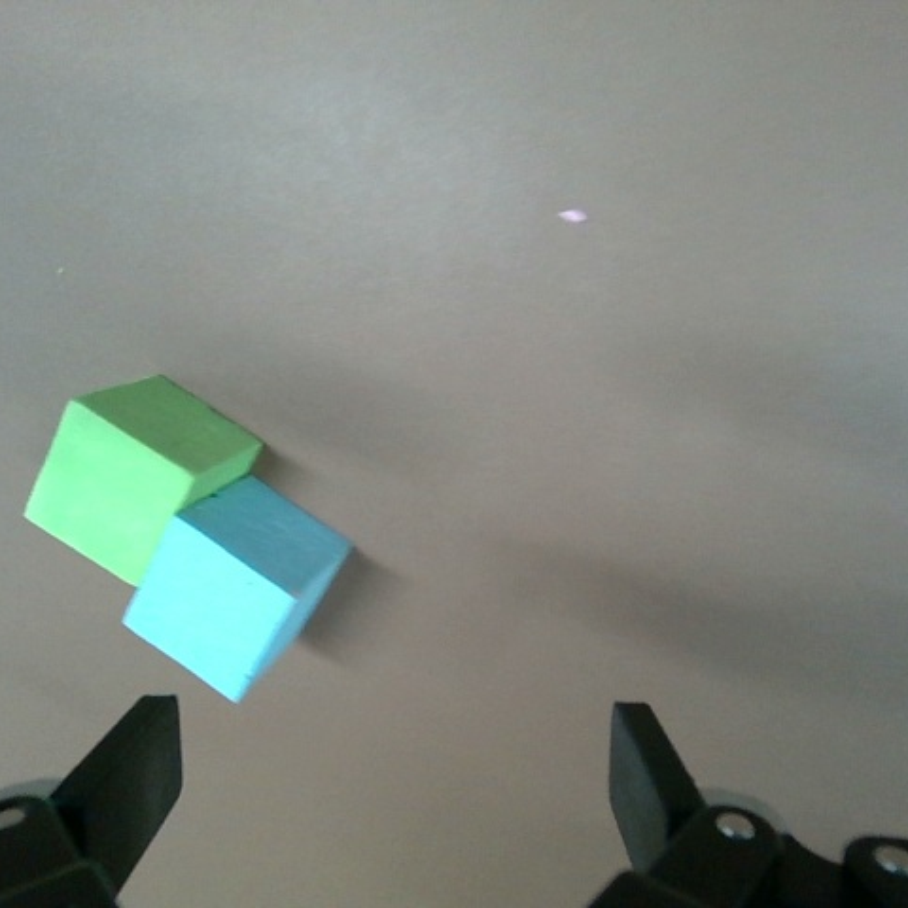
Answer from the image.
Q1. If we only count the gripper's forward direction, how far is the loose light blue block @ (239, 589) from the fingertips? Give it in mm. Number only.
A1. 123

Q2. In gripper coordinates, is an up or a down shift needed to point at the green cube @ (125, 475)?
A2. up

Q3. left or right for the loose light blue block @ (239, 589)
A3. left

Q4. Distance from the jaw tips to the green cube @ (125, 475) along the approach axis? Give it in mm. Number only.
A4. 129

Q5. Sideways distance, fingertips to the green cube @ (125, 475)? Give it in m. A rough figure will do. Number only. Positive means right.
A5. -0.12

